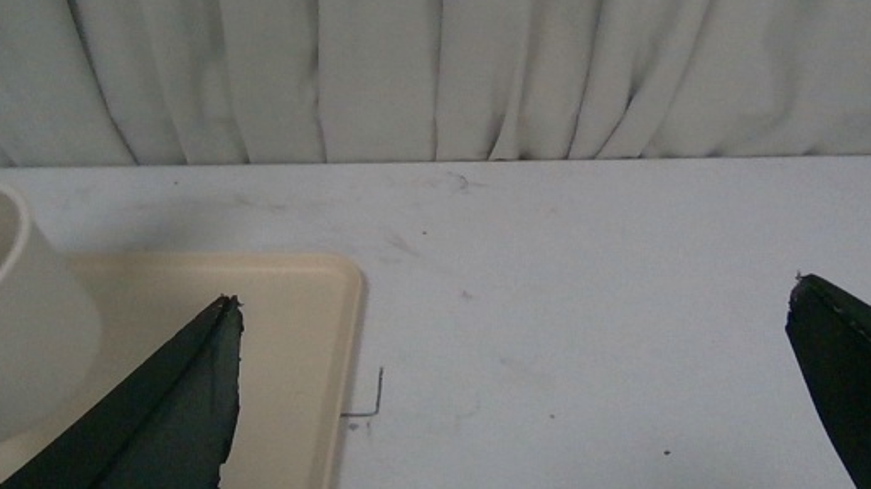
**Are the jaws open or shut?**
Wide open

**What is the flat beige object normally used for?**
It is normally used for holding or carrying things.

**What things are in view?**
Beige tray, white cup-like container, pale curtain, white surface, black gripper fingers

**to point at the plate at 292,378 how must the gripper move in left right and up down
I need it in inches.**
Left: 3.7 inches, down: 10.0 inches.

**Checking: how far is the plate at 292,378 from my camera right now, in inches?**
Roughly 16.0 inches.

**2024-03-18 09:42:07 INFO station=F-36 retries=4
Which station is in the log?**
The station in the log is F-36.

